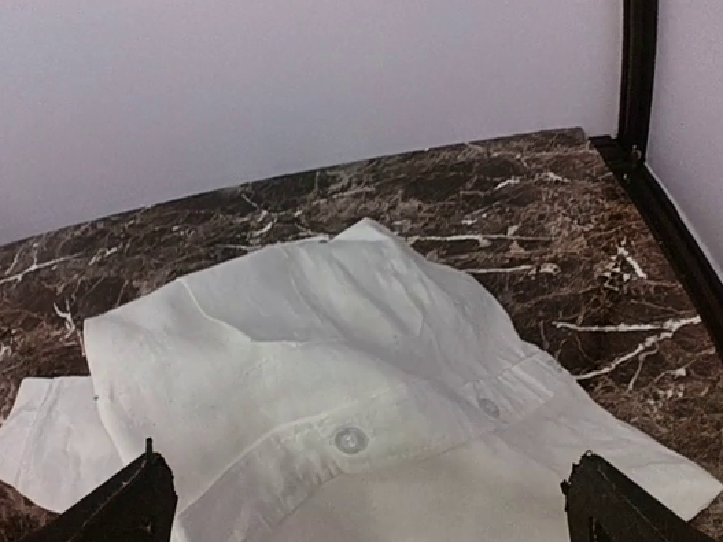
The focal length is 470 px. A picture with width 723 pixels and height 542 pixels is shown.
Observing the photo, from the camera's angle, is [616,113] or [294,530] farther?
[616,113]

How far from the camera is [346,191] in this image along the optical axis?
500 millimetres

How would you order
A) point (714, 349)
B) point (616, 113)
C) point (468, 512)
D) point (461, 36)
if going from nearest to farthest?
point (468, 512), point (714, 349), point (461, 36), point (616, 113)

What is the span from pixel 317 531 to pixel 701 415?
0.810 ft

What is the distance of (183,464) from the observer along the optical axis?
137 millimetres

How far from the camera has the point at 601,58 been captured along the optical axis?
43.6 centimetres

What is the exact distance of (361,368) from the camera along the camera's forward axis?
0.167m

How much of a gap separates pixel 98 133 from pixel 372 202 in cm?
36.8

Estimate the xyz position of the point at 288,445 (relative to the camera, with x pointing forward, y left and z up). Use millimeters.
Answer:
(164, 27, -64)

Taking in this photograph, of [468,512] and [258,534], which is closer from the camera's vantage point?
[258,534]

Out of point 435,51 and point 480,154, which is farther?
point 480,154

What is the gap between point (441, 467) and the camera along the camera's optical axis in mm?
165

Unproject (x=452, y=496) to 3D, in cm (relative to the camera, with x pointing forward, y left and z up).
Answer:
(16.6, -3.5, -8.8)

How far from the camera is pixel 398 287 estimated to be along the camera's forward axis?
0.238 meters

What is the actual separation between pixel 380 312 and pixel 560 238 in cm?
23.4

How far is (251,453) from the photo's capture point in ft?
0.508

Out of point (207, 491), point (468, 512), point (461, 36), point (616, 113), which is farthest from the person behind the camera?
point (616, 113)

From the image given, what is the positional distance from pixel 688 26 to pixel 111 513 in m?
0.497

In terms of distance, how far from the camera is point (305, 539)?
15.4 cm

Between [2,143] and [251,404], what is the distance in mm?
649

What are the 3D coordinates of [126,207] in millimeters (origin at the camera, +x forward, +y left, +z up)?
(600, 330, 86)

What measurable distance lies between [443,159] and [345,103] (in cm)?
12.5

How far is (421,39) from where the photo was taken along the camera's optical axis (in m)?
0.440
